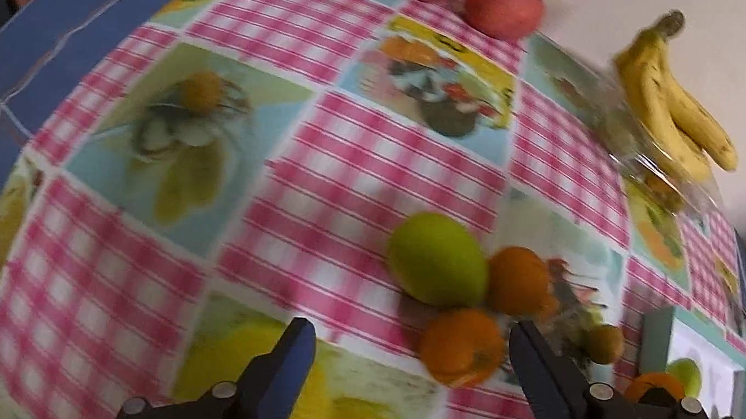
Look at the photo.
An instruction says 'move ___ from the small orange located at (463, 345) to reach the orange fruit located at (655, 379)' in the camera's view. Which word would make it wrong, left or right?
Answer: Left.
In which direction, rightward or leftward from the camera, would a sideways sweep of the orange fruit located at (655, 379) bring it into contact with the small orange located at (463, 345)?
Answer: Leftward.
After turning the picture upside down, would the orange fruit located at (655, 379) end up nearer the top edge than the green fruit located at (438, 263)?
Answer: Yes.
If the items were listed from top to bottom as they appear in the image, would the green fruit located at (438, 263) come before the small orange located at (463, 345)?
Answer: Yes.
